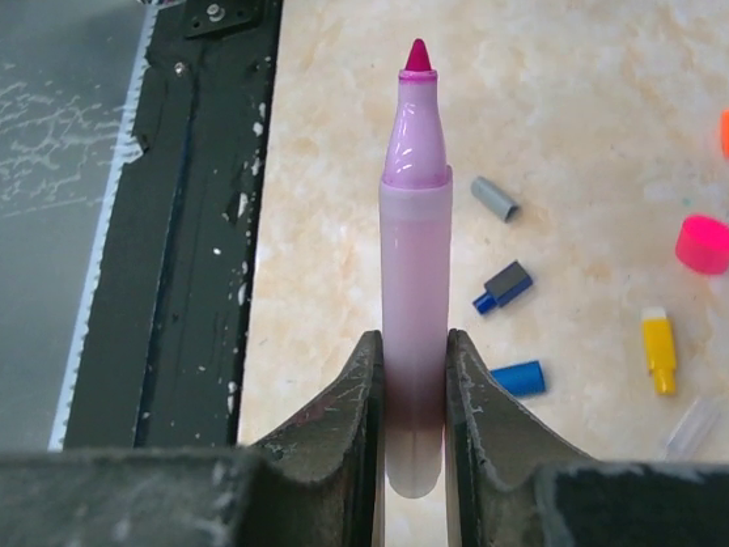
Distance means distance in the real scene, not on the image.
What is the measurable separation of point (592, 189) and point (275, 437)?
0.27m

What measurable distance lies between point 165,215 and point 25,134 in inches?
7.50

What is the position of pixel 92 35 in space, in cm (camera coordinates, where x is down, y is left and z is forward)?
(-21.0, 23.8, 52.8)

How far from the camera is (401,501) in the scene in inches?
11.25

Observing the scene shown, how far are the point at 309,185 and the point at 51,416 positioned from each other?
0.22m

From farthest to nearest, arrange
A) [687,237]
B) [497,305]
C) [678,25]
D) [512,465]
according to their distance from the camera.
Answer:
[678,25] → [497,305] → [687,237] → [512,465]

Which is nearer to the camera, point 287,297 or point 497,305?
point 497,305

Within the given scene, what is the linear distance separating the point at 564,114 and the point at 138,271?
29.6 centimetres

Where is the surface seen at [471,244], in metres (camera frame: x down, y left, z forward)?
(-0.017, -0.062, 0.320)

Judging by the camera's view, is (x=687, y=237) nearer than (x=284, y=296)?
Yes

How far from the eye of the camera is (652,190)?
0.29 metres

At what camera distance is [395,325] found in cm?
11.6

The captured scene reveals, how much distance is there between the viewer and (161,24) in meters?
0.50

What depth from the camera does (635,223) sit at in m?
0.29

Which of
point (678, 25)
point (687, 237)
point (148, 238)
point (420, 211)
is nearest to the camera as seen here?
point (420, 211)

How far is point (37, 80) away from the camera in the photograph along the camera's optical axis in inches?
20.91

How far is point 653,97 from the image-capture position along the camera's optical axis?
307 millimetres

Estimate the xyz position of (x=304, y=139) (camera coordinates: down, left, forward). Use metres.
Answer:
(-0.092, 0.040, 0.398)

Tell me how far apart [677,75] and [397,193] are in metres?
0.28

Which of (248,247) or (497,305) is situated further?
(248,247)

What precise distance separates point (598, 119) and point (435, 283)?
254 mm

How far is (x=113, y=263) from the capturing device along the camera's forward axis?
0.41m

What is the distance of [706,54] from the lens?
0.993ft
